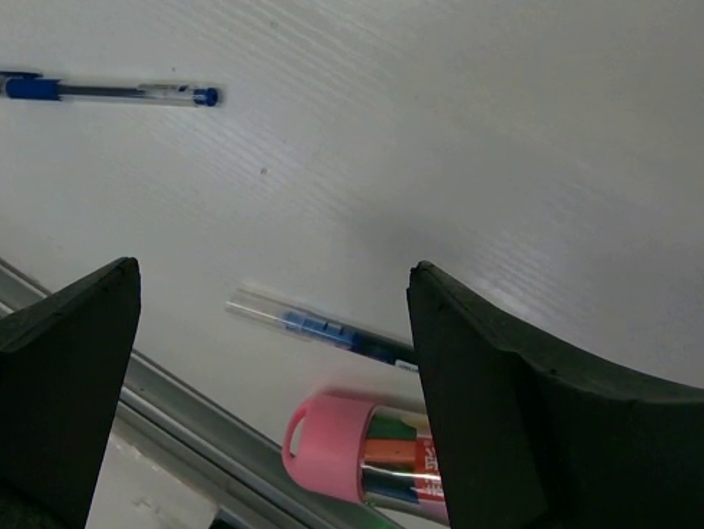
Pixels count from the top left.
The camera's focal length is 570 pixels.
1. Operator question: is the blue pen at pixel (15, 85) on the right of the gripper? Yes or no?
No.
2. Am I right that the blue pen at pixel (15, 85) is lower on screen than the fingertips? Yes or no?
No.
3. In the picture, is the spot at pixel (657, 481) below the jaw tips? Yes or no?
Yes.
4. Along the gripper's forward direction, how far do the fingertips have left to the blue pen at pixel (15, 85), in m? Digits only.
0.138
